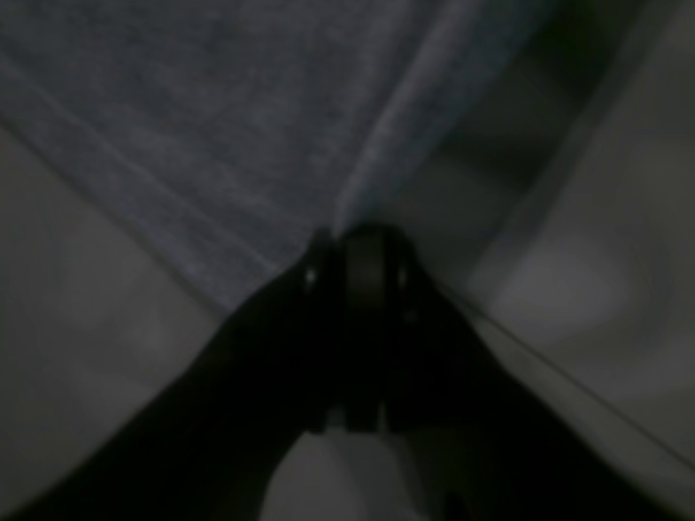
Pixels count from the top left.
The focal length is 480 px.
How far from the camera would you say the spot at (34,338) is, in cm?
17.5 centimeters
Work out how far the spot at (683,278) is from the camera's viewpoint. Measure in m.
0.078 meters
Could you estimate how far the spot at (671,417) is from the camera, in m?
0.082 meters
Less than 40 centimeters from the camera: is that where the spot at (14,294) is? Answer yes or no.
yes
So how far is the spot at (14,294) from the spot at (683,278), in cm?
20.2 centimeters
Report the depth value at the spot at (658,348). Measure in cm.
8.1 centimeters
